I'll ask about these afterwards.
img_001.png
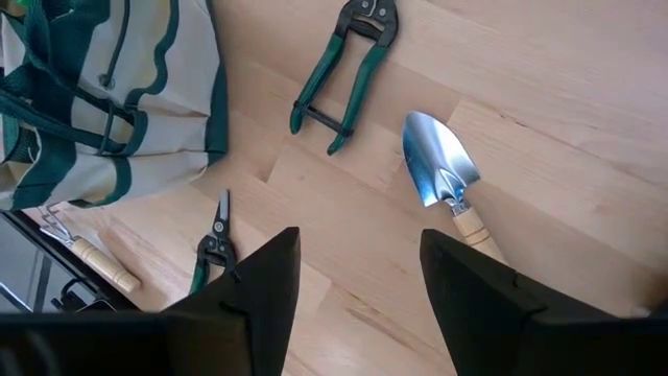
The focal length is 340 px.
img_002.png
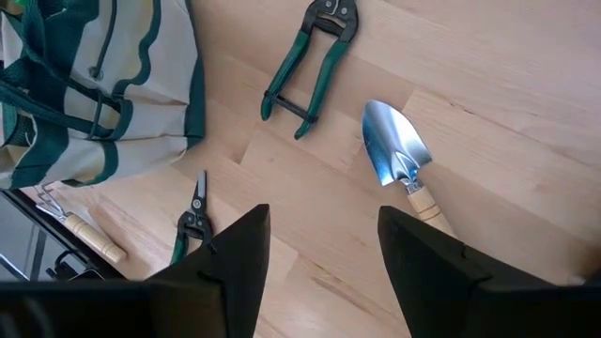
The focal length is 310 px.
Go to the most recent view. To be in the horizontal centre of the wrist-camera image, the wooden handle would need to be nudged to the right.
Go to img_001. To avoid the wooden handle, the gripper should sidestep right.
